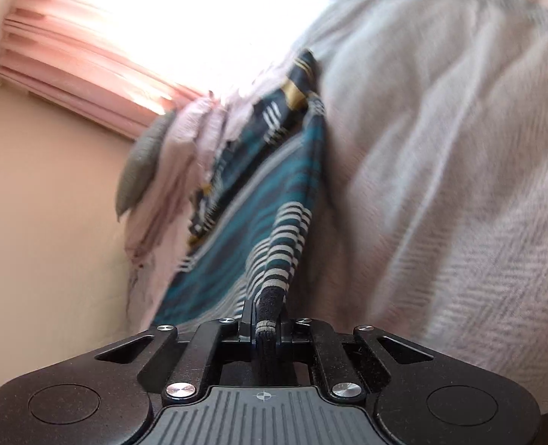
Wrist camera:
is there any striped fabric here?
yes, there is.
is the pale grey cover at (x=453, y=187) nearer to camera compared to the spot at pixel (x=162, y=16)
Yes.
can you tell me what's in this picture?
a black gripper is in front of a rumpled bed or similar soft surface with a grey cover, a striped teal, black and white cloth, and a pillow or cushion near some pink curtains.
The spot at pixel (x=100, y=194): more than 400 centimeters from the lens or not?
No.
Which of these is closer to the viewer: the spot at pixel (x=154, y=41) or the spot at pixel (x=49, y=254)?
spot at pixel (x=49, y=254)
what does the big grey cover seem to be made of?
it looks like a soft, wrinkled fabric.
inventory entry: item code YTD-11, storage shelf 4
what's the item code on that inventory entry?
the item code is YTD-11.
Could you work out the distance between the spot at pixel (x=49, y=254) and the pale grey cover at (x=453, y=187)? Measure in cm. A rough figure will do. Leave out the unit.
164
